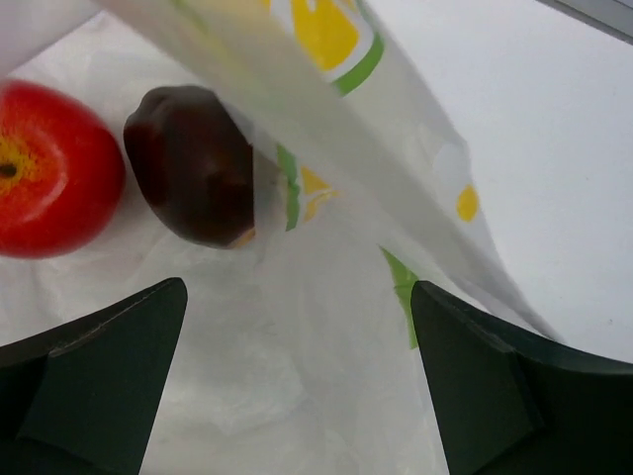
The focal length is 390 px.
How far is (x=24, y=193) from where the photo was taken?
6.44 inches

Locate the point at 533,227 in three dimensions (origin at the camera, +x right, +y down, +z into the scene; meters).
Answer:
(0.168, -0.012, 0.292)

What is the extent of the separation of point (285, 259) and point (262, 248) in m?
0.016

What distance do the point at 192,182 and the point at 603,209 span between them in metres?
0.316

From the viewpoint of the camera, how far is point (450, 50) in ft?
0.907

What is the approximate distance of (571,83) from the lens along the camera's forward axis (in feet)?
0.981

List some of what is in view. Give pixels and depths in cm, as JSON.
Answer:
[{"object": "dark red fruit", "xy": [193, 162], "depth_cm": 17.1}]

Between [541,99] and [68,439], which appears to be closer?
[68,439]

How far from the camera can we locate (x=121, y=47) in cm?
22.2

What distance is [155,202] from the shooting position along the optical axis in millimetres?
183

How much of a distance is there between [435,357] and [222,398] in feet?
0.522

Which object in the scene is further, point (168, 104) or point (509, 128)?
point (509, 128)

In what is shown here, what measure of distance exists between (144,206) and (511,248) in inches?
10.13

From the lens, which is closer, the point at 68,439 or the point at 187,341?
the point at 68,439

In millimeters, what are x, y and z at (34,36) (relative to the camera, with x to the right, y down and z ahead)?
(-153, -114, 210)

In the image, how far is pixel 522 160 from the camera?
0.290 metres

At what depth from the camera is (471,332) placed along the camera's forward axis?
0.094 meters

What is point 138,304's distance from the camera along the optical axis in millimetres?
114
